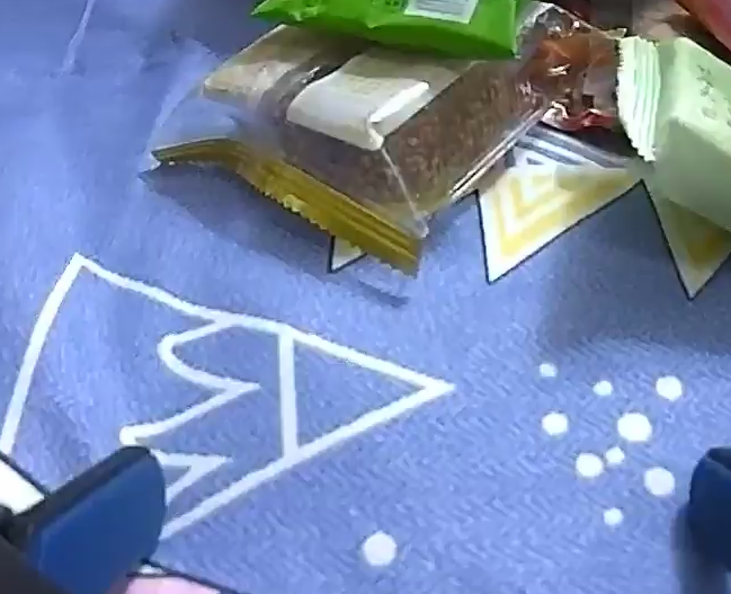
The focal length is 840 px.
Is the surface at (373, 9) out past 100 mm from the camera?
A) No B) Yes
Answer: B
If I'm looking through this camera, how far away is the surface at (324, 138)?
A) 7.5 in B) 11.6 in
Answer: A
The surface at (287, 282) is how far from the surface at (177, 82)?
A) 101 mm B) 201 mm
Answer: A
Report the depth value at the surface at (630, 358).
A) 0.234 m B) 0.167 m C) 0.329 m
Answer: B
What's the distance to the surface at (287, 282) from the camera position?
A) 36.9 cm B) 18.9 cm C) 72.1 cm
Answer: B
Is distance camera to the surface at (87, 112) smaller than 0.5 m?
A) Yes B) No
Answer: A
